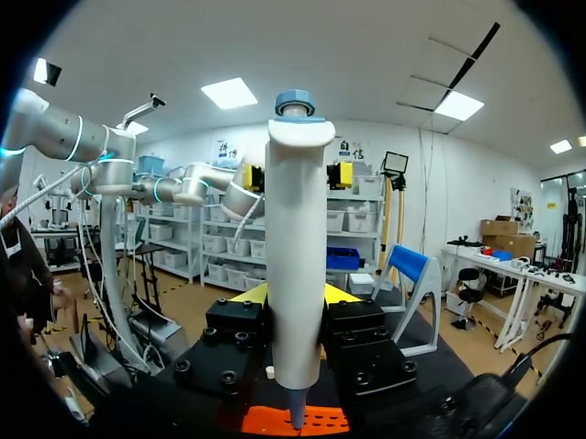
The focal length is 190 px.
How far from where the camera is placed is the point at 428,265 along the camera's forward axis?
0.34 metres

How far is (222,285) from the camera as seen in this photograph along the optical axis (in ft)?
8.00

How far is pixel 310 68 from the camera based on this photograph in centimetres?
157.0

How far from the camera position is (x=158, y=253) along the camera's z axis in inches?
107.73

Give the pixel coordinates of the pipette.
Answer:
(295, 265)

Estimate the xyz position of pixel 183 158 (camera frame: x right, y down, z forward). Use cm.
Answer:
(-215.2, -117.4, 321.8)

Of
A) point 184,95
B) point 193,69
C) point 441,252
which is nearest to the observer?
point 193,69

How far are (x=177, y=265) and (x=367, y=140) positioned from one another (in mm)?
3616

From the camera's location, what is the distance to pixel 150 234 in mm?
2825

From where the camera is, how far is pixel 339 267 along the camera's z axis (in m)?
2.07

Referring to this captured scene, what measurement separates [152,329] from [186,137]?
3.57m

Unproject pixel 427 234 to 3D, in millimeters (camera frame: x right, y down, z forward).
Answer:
(2010, 243, 2392)

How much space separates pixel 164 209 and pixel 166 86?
77.79 inches

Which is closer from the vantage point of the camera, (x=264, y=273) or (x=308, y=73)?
(x=308, y=73)

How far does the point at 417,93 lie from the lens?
1.58m

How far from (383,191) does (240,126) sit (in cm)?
252.2

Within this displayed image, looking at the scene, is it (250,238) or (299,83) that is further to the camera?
(250,238)

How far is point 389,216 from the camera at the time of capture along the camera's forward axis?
247.2 centimetres
